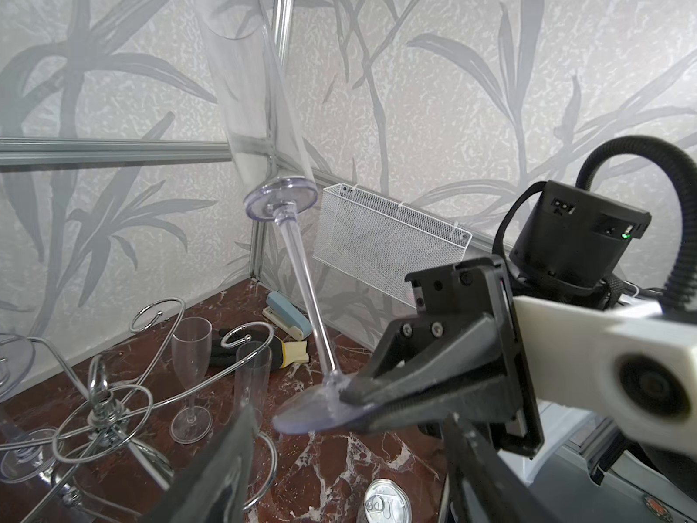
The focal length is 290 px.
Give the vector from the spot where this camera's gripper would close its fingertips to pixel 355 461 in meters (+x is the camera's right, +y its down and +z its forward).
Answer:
(0.013, 0.301, 0.458)

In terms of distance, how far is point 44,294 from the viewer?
526mm

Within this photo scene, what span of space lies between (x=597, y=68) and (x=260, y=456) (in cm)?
87.3

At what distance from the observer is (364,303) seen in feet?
2.88

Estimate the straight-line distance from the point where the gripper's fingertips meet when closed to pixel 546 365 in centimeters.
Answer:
11.2

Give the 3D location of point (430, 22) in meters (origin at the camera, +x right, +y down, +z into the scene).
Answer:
(0.169, -0.464, 0.607)

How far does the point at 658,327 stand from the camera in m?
0.10

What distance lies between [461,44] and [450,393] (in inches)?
26.81

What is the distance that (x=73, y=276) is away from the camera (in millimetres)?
558

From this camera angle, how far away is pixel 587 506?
1.957ft

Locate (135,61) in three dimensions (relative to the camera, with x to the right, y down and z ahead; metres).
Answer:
(-0.377, -0.332, 0.516)

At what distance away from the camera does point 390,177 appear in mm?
737

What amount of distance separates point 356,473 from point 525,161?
655 millimetres

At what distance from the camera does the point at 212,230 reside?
2.678 ft

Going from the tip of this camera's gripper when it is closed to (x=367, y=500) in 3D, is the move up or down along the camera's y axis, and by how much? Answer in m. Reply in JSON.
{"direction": "down", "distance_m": 0.290}

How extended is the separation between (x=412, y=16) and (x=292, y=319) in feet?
2.31

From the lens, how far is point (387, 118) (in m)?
0.70

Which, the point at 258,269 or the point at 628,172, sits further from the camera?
the point at 258,269

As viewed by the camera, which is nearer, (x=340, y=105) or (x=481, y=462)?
(x=481, y=462)

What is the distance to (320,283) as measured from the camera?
93.4 cm

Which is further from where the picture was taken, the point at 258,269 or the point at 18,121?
the point at 258,269

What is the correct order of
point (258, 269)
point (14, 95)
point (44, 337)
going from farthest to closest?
point (258, 269) > point (44, 337) > point (14, 95)

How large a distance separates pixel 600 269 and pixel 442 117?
55.1cm

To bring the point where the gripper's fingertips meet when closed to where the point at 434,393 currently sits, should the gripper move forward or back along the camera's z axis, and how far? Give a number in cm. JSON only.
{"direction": "forward", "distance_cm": 3.9}

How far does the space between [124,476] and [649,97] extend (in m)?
1.03

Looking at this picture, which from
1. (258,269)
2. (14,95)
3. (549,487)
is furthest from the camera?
(258,269)

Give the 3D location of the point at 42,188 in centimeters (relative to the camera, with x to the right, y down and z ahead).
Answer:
(-49.7, -11.0, 47.2)
